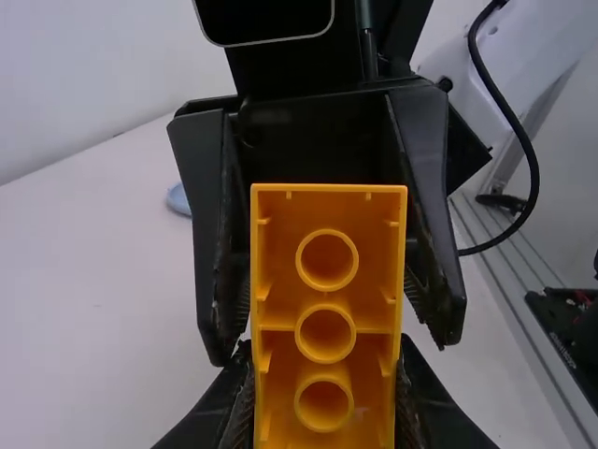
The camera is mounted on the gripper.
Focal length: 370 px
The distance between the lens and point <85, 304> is 32.5 cm.
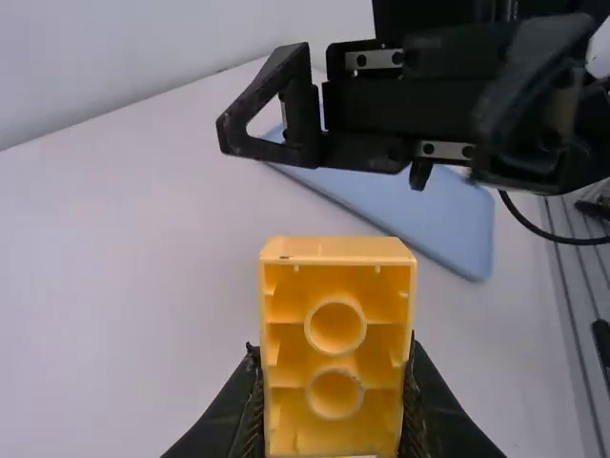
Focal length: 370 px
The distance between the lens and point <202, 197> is 43.6 cm.
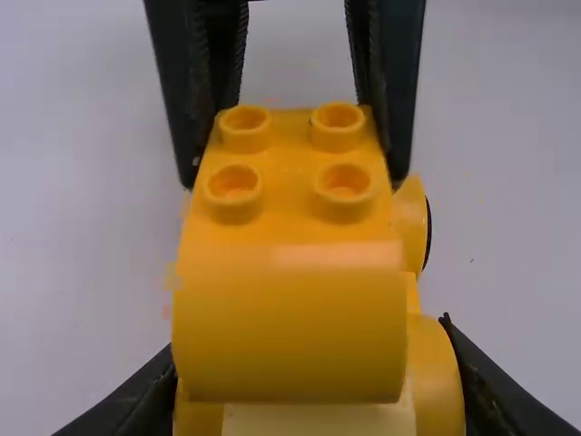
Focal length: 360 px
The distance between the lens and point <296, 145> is 6.6 cm.
